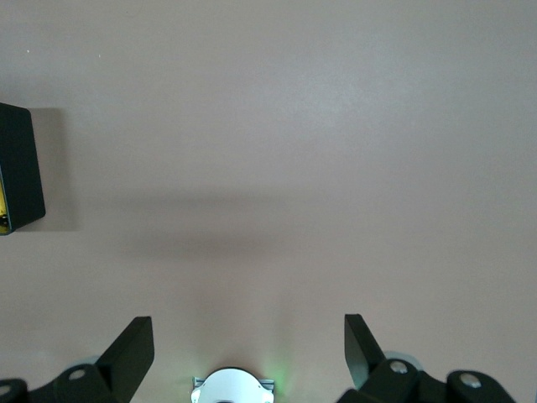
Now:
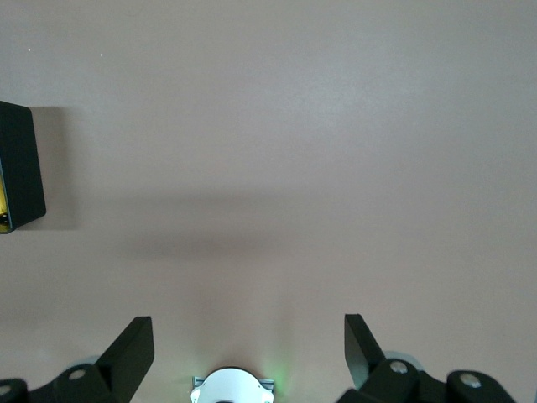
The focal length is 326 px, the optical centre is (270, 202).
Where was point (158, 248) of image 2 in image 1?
[157, 249]
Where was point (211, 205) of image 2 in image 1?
[210, 205]
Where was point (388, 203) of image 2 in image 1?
[388, 203]
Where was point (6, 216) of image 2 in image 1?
[5, 217]
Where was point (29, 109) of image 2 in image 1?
[28, 110]
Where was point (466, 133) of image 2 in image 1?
[465, 132]
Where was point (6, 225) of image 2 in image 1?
[5, 226]
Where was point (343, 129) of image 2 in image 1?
[342, 129]
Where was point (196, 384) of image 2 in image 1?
[197, 384]
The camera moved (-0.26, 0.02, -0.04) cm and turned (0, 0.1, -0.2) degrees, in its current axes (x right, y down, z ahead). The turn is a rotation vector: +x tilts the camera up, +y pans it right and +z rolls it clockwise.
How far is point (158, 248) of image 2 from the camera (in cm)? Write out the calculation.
In image 1: (157, 249)
Lens distortion: small
Corrected for the turn = (157, 249) rotated by (0, -0.1, 0.2) degrees = (156, 249)
Shift in x = 156 - 158 = -2 px, too small to triangulate
Estimated depth ~ 68.6 cm
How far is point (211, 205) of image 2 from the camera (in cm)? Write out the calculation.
In image 1: (210, 205)
Lens distortion: small
Corrected for the turn = (210, 205) rotated by (0, -0.1, 0.2) degrees = (209, 205)
Shift in x = 209 - 211 = -2 px, too small to triangulate
Estimated depth ~ 66.1 cm
